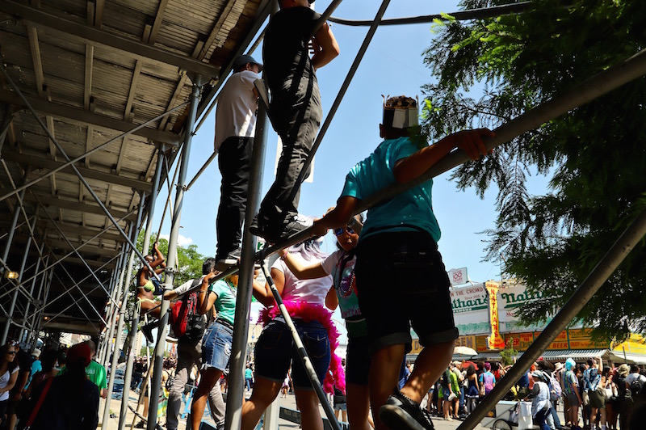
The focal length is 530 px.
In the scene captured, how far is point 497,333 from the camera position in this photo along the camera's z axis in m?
31.3

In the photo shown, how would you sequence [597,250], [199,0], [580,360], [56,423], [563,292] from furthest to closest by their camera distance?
[580,360] > [199,0] > [56,423] > [563,292] > [597,250]

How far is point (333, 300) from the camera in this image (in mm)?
3465

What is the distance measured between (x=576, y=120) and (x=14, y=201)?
57.4 feet

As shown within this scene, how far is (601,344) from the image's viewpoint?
3.03 meters

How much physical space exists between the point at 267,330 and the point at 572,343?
2929cm

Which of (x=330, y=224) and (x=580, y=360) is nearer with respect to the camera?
(x=330, y=224)

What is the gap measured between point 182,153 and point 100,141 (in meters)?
5.16

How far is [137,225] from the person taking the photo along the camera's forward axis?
1373 centimetres

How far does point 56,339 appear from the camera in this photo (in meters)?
49.2

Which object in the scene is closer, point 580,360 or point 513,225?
point 513,225

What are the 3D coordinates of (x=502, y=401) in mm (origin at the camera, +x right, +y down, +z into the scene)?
(4406, 4564, 12891)

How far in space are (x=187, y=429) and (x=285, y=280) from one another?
7.30 ft

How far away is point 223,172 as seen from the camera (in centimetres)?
366

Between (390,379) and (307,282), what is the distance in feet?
6.73

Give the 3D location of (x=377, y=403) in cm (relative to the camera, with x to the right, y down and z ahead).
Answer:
(18, 63, 177)

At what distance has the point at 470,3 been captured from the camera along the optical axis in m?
3.68

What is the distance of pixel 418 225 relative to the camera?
6.63 ft

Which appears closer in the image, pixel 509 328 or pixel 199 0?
pixel 199 0

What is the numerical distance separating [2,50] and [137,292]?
14.8 feet

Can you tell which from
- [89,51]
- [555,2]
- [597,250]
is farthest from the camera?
[89,51]

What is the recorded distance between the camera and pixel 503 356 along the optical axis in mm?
22938

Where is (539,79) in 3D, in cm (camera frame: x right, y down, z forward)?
(109, -68, 263)
